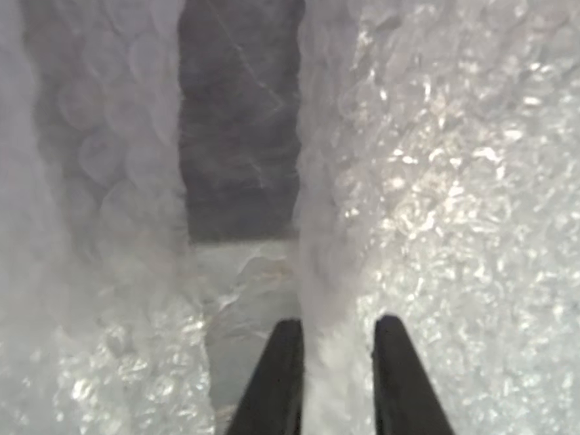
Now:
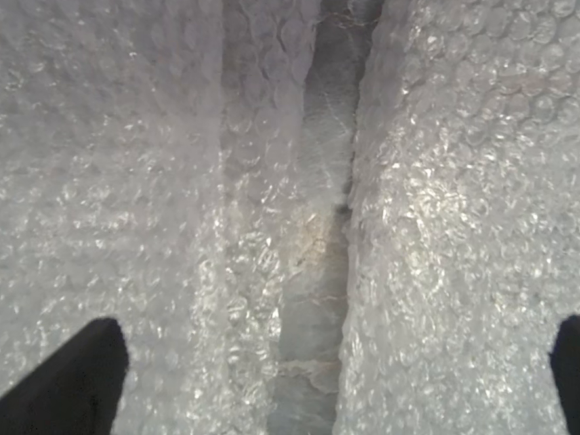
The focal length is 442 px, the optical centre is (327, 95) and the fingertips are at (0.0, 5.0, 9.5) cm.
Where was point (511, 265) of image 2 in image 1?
[541, 273]
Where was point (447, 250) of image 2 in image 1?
[448, 271]
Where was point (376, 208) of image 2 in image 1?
[336, 229]
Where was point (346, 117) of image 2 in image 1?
[279, 81]
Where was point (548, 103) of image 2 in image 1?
out of view
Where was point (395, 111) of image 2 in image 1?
[351, 75]
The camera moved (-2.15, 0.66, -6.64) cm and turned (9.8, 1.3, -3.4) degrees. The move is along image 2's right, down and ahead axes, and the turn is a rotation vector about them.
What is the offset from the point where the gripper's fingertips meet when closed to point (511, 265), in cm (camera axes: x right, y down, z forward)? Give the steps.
In image 1: (541, 273)
Lens distortion: small
Without the rotation = (541, 273) rotated by (-9.8, -1.3, 3.4) degrees = (534, 379)
Parallax in y = 379 - 265 = 114 px
Pixels from centre = 379 - 95 = 284 px
Depth = (focal length * move down - pixels from centre * move ahead) / parallax = (442 * 0.66 - 284 * (-6.64)) / 114 = (291.72 - (-1885.76)) / 114 = 2177.48 / 114 = 19.1 cm
Right of the camera ≈ 8.0 cm
Down from the camera ≈ 6.9 cm
Offset = (right, down, depth) - fingertips = (8.0, 6.9, 19.1) - (0.0, 5.0, 9.5) = (8.0, 1.9, 9.6) cm
Between the fingers? no
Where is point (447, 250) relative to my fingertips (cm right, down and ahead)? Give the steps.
In image 1: (448, 271)
Lens distortion: small
Without the rotation = (448, 271) rotated by (-9.8, -1.3, 3.4) degrees = (434, 372)
Parallax in y = 372 - 250 = 122 px
Pixels from centre = 372 - 95 = 277 px
Depth = (focal length * move down - pixels from centre * move ahead) / parallax = (442 * 0.66 - 277 * (-6.64)) / 122 = (291.72 - (-1839.28)) / 122 = 2131 / 122 = 17.5 cm
Right of the camera ≈ 4.8 cm
Down from the camera ≈ 5.8 cm
Offset = (right, down, depth) - fingertips = (4.8, 5.8, 17.5) - (0.0, 5.0, 9.5) = (4.8, 0.8, 8.0) cm
Between the fingers? no
